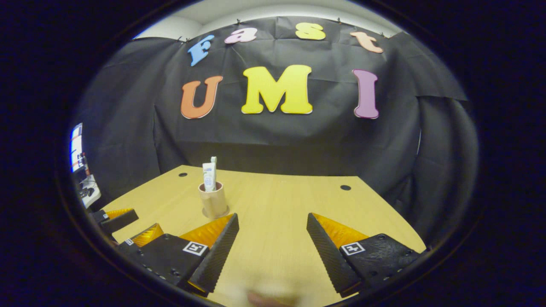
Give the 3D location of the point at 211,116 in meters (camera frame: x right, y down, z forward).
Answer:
(-0.340, -0.252, 0.647)

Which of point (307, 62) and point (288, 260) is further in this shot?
point (307, 62)

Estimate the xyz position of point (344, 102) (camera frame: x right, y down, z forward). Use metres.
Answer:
(0.319, -0.282, 0.517)

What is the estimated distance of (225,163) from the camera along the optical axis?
72.0cm

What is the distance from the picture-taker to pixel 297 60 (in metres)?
0.500

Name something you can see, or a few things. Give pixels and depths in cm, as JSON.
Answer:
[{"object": "toothpaste", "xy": [208, 176], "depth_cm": 37.4}, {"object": "cup", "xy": [213, 199], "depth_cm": 35.8}]

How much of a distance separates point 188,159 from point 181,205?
437 millimetres

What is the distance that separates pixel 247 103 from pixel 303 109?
10.67 inches

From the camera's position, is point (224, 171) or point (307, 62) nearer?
point (307, 62)

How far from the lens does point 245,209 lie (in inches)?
16.95

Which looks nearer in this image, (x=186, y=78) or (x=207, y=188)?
(x=207, y=188)

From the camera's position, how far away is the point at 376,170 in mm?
575

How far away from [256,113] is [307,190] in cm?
45.9

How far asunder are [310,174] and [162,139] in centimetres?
102.2

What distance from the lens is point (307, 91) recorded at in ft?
1.749

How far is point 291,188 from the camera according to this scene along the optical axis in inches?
22.66

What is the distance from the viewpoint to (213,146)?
68.9 centimetres

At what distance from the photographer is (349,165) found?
61.9cm
